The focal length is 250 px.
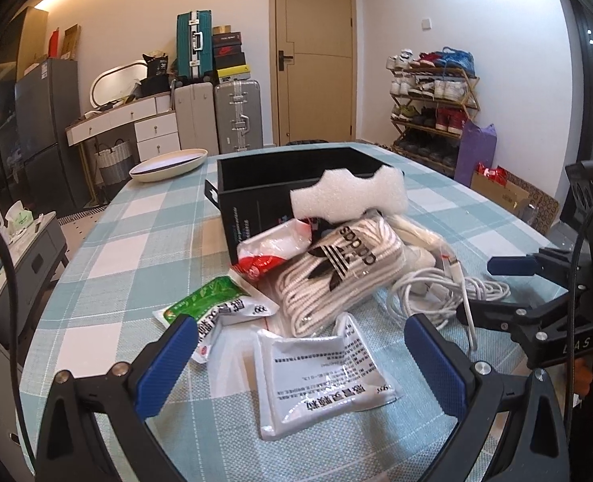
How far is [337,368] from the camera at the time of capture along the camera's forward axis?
0.431 feet

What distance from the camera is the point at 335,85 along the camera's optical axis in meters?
2.179

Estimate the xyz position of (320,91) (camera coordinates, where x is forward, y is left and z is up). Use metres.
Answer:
(2.176, -0.239, 1.532)

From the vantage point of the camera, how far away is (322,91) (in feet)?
7.147

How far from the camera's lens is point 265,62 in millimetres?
1856

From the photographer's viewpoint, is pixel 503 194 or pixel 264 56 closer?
pixel 503 194

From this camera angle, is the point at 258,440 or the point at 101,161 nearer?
the point at 258,440

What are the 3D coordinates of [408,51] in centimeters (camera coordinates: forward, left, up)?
(123.4, -78.6, 136.6)

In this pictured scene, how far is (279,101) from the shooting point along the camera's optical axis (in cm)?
212.3

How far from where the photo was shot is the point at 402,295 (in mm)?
147

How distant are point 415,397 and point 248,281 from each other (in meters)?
0.152

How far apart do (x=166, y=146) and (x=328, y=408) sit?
1975mm

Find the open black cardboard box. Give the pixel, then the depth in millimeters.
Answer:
(264, 202), 194 millimeters

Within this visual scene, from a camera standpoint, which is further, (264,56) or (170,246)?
(264,56)

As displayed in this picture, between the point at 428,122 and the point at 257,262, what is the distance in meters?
1.680

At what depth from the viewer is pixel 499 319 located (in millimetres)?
105

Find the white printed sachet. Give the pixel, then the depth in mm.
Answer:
[328,374], 127 mm

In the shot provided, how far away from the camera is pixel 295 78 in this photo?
2031 mm

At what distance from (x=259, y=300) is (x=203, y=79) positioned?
75.92 inches
